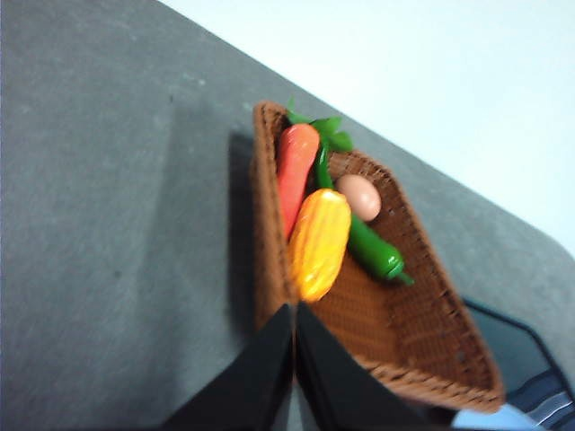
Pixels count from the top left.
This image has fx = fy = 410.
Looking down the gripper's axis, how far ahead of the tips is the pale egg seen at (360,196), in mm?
Something like 322 mm.
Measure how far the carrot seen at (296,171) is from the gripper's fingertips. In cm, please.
roughly 25.5 cm
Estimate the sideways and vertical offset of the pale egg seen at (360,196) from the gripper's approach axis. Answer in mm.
The sideways and vertical offset from the gripper's axis to the pale egg seen at (360,196) is 72 mm right and 65 mm down.
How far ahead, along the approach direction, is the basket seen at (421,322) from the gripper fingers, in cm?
It's 19.6 cm.
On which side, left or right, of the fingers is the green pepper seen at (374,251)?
My answer: right.
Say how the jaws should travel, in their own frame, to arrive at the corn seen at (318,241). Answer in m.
The fingertips will meet the corn seen at (318,241) after a gripper-frame move of 0.017 m right, 0.054 m down and 0.174 m forward.
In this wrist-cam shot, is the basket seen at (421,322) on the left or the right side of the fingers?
The basket seen at (421,322)? right.
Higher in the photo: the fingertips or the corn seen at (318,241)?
The corn seen at (318,241) is higher in the photo.
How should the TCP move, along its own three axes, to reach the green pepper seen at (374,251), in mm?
Using the gripper's own axes, the move from the fingertips to the green pepper seen at (374,251) is 74 mm right, 96 mm down and 244 mm forward.
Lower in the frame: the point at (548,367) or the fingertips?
The point at (548,367) is lower in the frame.
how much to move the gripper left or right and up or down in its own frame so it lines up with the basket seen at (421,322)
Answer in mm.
To line the gripper up with the basket seen at (421,322) in its own frame, it should move 110 mm right and 141 mm down.
